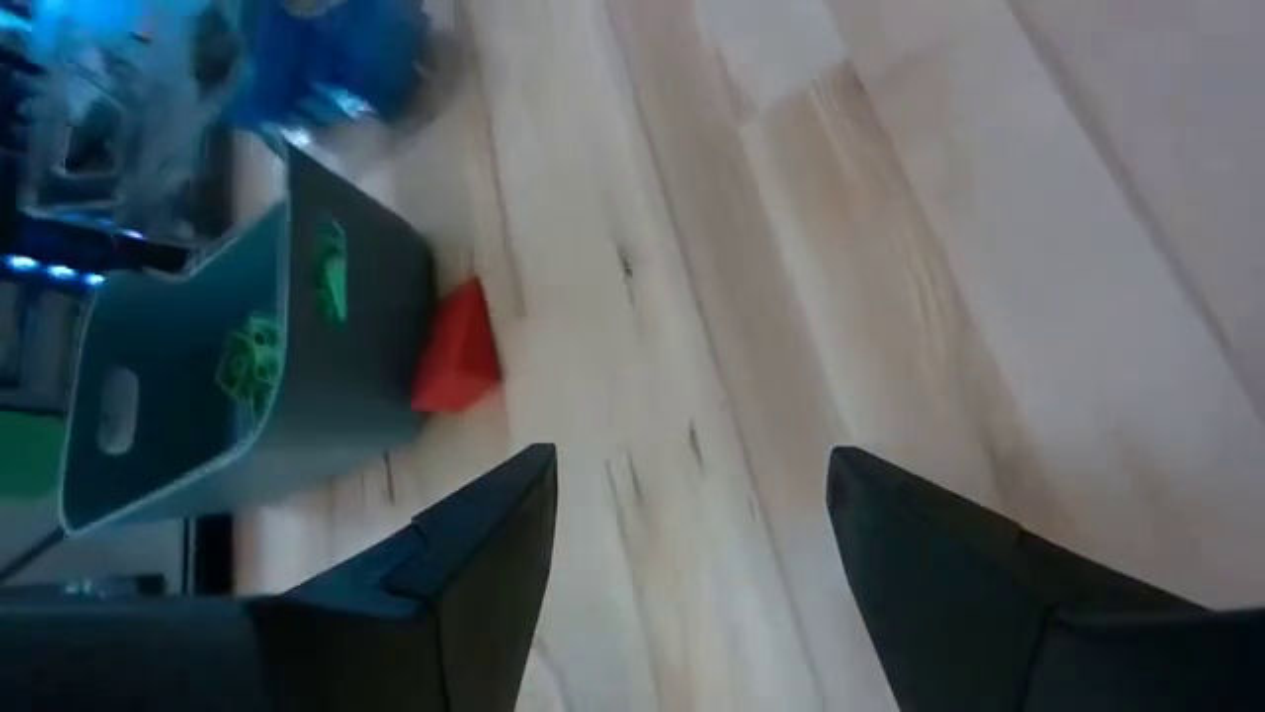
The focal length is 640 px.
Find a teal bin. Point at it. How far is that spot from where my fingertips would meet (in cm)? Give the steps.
Where the fingertips would meet: pixel (697, 475), depth: about 11.0 cm
Teal bin: pixel (190, 444), depth: about 37.3 cm
Ahead = object depth - fingertip depth = 37.3 - 11.0 = 26.3 cm
Right of the fingertips: about -27.3 cm
Down from the fingertips: about 2.9 cm
Distance = sqrt(ahead^2 + right^2 + down^2) = sqrt(26.3^2 + (-27.3)^2 + 2.9^2) = 38.0 cm
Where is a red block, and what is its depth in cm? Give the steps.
Location: (459, 368)
Opposite edges: (446, 412), (484, 297)
Apparent size = sqrt((484 - 446)^2 + (412 - 297)^2) = 121 px
Real size: about 5.5 cm
Depth = focal length * real size / apparent size = 640 * 5.5 / 121 = 29.1 cm
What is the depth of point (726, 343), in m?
0.22
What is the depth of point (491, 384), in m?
0.28
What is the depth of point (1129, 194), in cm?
16.2
